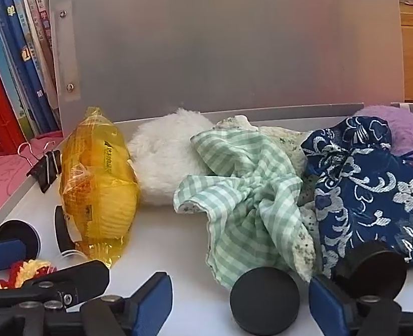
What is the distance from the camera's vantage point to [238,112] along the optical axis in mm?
286

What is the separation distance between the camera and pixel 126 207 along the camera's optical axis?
227mm

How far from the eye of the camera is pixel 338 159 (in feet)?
0.64

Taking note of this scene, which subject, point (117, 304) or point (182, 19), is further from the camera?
point (182, 19)

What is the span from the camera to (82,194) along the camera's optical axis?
211 millimetres

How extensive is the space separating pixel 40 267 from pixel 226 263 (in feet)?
0.40

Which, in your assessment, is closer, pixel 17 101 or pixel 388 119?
pixel 388 119

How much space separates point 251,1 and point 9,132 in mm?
316

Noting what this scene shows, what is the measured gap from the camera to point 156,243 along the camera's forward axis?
231mm

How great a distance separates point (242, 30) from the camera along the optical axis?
0.29 metres

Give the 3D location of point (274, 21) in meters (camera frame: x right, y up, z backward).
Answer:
(0.052, 0.118, -0.279)

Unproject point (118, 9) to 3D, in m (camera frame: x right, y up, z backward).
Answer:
(-0.084, 0.147, -0.318)

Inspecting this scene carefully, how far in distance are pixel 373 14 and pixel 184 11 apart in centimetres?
15.6

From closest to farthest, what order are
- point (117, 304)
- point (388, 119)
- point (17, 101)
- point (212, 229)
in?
point (117, 304)
point (212, 229)
point (388, 119)
point (17, 101)

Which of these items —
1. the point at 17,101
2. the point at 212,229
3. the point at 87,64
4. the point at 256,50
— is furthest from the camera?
the point at 17,101

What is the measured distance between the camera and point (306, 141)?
214 mm

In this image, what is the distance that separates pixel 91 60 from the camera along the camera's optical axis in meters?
0.34

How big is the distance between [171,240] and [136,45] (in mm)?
187

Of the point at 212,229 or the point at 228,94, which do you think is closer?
the point at 212,229

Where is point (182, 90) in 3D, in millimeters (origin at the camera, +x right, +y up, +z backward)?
(-21, 68, -325)

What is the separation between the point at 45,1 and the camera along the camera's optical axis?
34.8cm

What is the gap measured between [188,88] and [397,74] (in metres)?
0.17

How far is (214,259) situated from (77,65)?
253 mm
